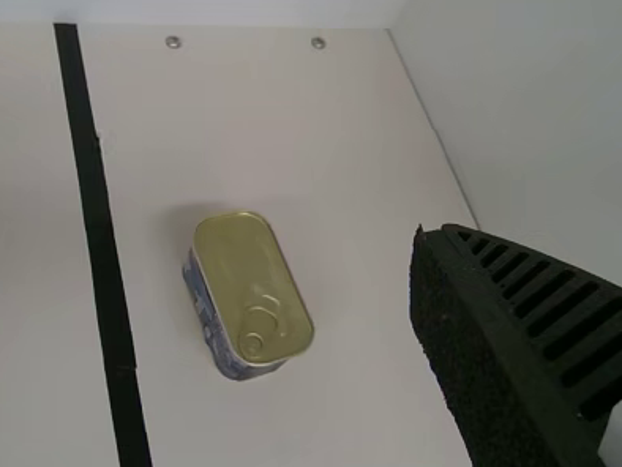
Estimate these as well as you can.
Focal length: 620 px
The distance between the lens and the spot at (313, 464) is 396 mm.
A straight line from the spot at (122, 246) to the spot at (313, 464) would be 189 mm long.
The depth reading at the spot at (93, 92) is 467 mm.
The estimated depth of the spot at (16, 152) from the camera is 420 mm.
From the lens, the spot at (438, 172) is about 561 mm away.
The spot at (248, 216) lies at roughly 407 mm from the camera.
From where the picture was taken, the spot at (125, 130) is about 462 mm away.
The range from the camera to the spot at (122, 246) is 416 mm.
